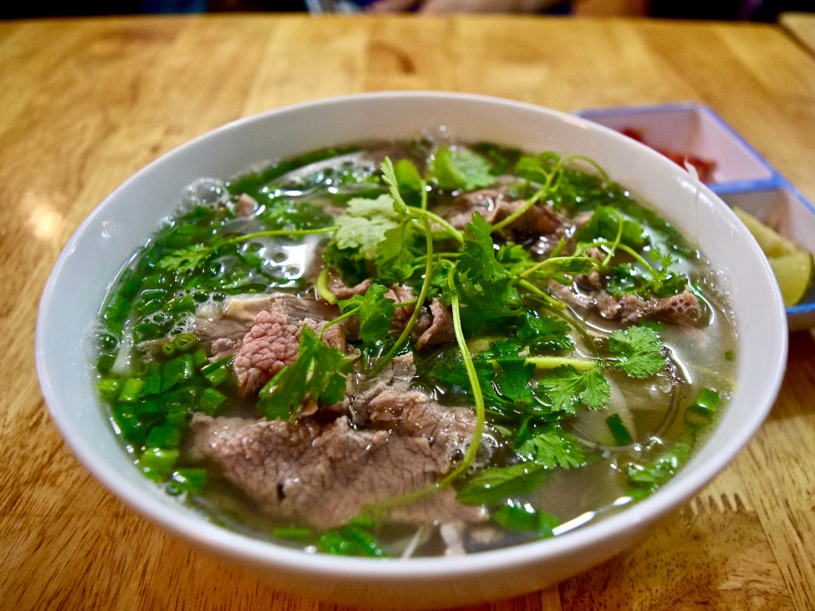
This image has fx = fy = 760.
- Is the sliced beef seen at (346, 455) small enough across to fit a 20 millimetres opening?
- nope
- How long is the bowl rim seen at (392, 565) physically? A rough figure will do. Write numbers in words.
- one hundred sixty-three millimetres
